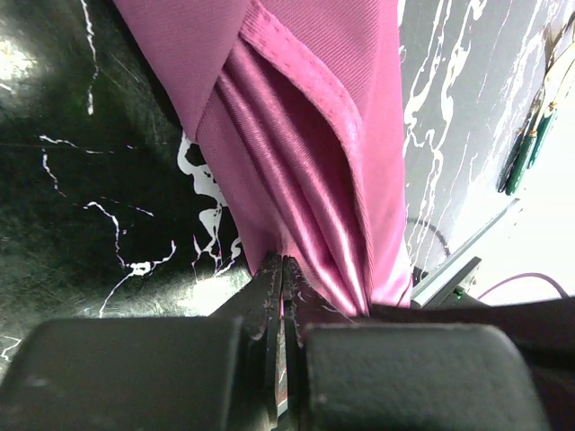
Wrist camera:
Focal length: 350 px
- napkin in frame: True.
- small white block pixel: No small white block in this image.
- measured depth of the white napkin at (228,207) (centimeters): No white napkin in view.
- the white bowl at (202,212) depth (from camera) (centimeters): No white bowl in this image.
